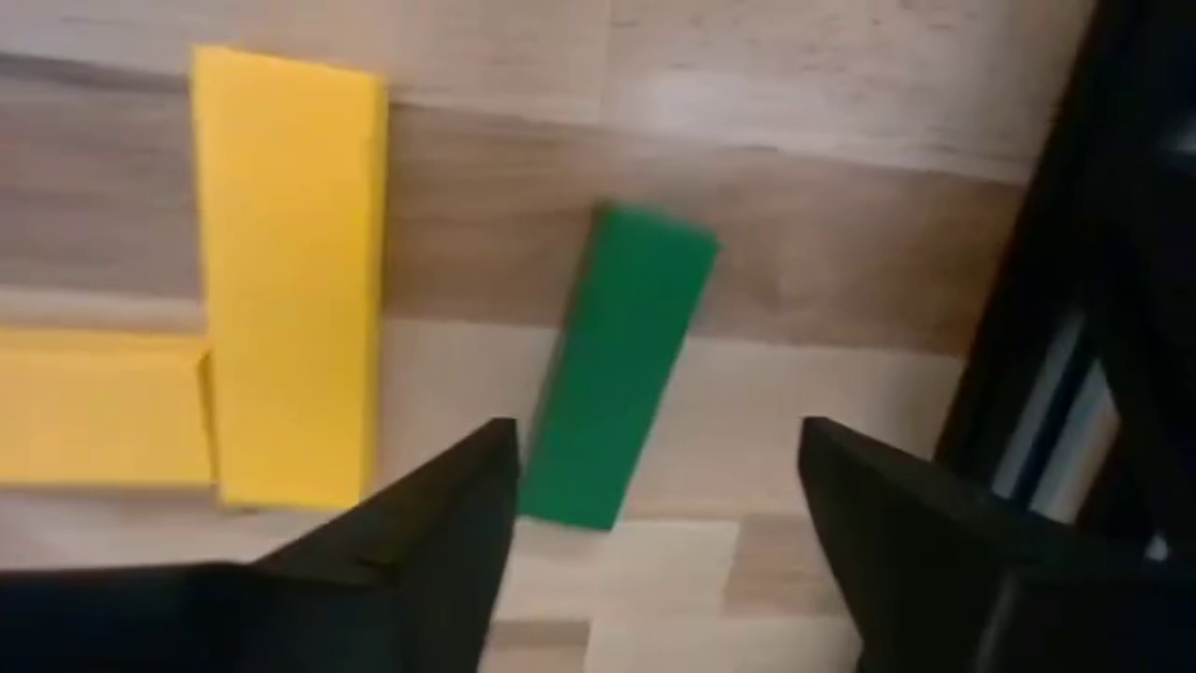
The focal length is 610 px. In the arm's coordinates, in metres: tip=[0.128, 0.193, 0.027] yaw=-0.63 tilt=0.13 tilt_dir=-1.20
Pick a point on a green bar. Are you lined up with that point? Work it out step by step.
Green bar: pixel (619, 365)
Spot straight below the gripper: (644, 366)
Error right in the image ≈ -0.006 m
Error up in the image ≈ 0.000 m
Image right, in the arm's axes = (cos(yaw), sin(yaw)) = (cos(-0.63), sin(-0.63)) = (0.808, -0.589)
Image up, in the arm's axes = (-sin(yaw), cos(yaw)) = (0.589, 0.808)
Move = error right · image right + error up · image up = -0.006 · (0.808, -0.589) + 0.000 · (0.589, 0.808) = (-0.005, 0.004) m
New position = tip + move = (0.128, 0.193) + (-0.005, 0.004) = (0.123, 0.197) m
Distance to move = √((-0.005)² + 0.004²) = 0.006 m
Lined up (within 0.02 m)? 0.006 < 0.02, so yes
